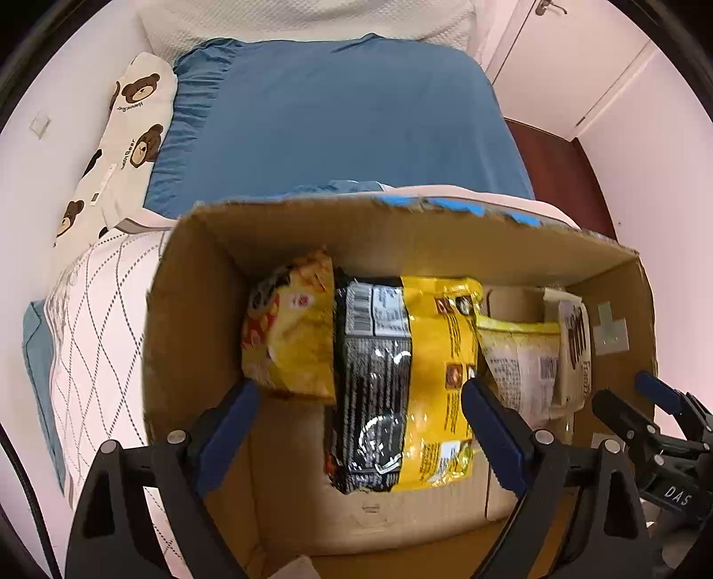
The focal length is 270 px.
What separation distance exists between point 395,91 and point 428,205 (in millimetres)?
799

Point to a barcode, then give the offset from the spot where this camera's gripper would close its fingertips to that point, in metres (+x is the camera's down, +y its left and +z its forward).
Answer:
[547, 368], offset (0.012, -0.133, 0.023)

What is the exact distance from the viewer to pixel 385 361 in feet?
0.503

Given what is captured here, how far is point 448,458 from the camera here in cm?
14.8

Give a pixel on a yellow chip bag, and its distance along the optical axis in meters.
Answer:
(290, 330), 0.127 meters

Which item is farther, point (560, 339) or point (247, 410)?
point (560, 339)

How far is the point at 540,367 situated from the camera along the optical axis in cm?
15.3

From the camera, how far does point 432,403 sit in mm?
150

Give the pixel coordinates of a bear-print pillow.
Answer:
(120, 143)

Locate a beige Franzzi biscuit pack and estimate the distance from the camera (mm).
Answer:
[575,343], 169 mm

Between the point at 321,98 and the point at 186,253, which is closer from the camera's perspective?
the point at 186,253

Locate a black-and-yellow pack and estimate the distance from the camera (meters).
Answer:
[401,379], 0.152 meters

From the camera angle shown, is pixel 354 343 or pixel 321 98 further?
pixel 321 98

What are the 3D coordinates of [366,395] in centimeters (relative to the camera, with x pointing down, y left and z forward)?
(5.4, -0.5, 14.9)

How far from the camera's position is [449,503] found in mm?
166

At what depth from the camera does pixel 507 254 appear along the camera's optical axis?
0.144 meters

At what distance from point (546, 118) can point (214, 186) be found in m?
1.734

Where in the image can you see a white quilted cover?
(94, 321)

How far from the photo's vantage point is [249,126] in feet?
1.943

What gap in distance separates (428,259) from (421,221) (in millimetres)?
44

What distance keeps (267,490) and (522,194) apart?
2.704ft

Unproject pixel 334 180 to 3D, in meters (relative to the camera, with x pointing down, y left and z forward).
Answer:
(-0.273, 0.052, 0.571)

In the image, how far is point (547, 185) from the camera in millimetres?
1082
